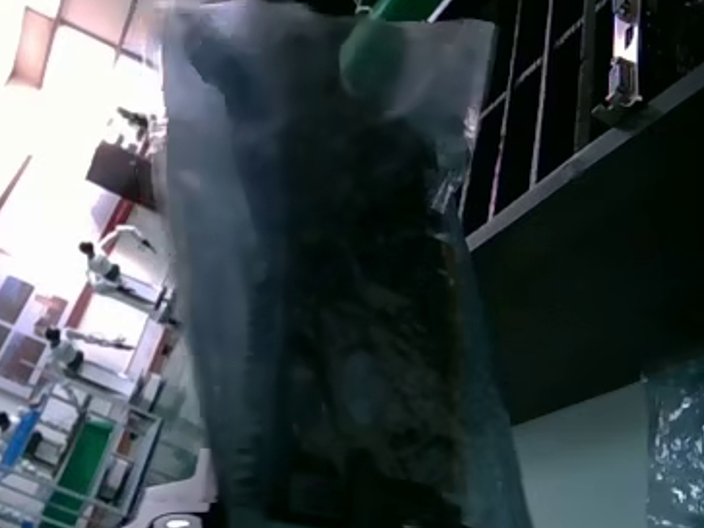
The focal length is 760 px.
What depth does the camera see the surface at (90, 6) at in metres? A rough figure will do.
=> 8.1 m
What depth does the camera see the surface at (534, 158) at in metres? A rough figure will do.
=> 0.4 m
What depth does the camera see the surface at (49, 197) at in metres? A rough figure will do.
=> 8.2 m
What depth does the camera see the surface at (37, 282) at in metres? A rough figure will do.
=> 7.7 m
